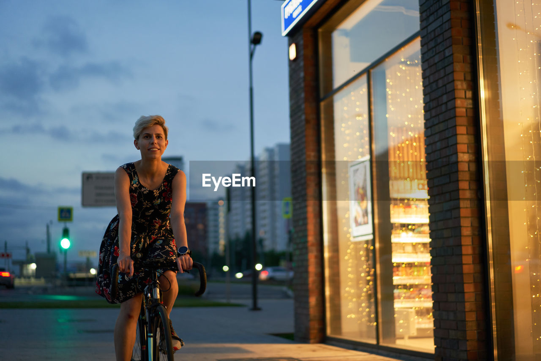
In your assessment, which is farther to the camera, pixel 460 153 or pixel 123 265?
pixel 460 153

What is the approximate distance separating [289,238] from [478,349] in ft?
83.5

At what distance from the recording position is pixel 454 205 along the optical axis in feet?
18.7

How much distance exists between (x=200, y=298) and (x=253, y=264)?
310 inches

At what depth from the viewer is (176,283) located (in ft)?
12.8

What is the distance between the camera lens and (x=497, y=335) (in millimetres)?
5445

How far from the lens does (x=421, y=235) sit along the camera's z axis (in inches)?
272

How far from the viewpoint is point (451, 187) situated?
5750mm

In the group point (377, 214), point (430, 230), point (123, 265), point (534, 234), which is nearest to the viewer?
point (123, 265)

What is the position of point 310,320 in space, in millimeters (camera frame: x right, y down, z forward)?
(601, 2130, 9086)

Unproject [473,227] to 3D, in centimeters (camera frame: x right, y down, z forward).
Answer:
(190, 44, 561)

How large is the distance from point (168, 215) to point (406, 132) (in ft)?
13.3

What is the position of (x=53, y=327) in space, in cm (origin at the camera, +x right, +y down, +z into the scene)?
(-386, 261, 1060)

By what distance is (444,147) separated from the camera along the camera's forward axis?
19.4ft

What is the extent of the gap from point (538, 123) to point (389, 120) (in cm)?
276

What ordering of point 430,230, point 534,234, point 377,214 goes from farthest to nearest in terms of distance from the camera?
point 377,214 → point 430,230 → point 534,234

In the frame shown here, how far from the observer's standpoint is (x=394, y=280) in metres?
7.52

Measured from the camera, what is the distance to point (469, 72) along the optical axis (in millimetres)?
5785

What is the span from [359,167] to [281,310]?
10.6 m

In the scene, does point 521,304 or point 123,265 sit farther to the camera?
point 521,304

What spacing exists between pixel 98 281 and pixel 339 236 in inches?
218

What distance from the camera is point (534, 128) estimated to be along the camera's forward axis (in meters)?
5.14

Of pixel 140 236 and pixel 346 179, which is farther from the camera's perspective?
pixel 346 179
